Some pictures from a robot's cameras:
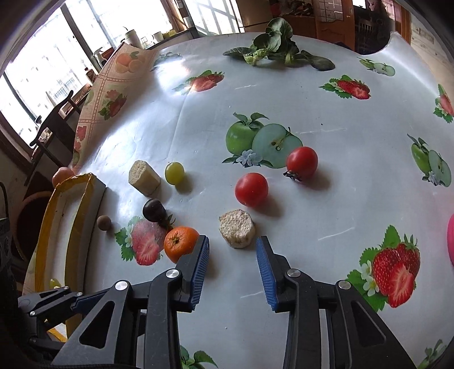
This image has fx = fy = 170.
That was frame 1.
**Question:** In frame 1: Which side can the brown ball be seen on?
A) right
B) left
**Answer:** B) left

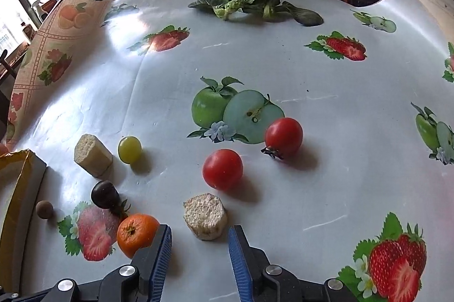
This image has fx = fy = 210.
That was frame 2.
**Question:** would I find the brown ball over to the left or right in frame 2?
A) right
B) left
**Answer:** B) left

